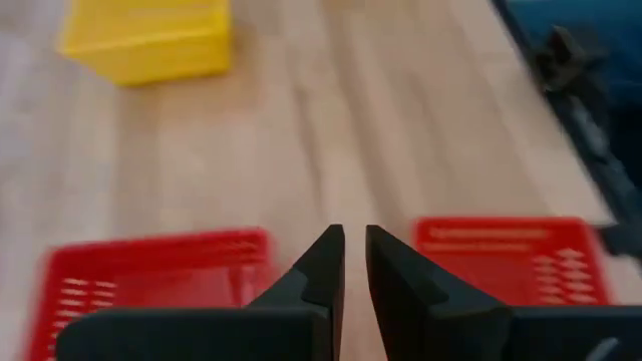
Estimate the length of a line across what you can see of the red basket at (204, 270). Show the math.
True span ≈ 15.3 cm
Opposite edges: (38, 309), (267, 243)
Apparent span = √((267 − 38)² + (309 − 243)²) = 238 px
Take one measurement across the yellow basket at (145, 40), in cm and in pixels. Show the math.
True span ≈ 14.8 cm
Opposite edges: (61, 42), (230, 42)
Apparent span = 230 − 61 = 169 px
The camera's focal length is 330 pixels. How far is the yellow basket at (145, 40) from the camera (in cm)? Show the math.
Distance = focal length × true span / apparent span = 330 × 14.8 / 169 = 28.9 cm
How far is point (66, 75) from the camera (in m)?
0.361
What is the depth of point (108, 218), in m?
0.291
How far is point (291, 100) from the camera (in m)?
0.328
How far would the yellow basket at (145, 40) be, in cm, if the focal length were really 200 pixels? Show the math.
Distance = focal length × true span / apparent span = 200 × 14.8 / 169 = 17.5 cm
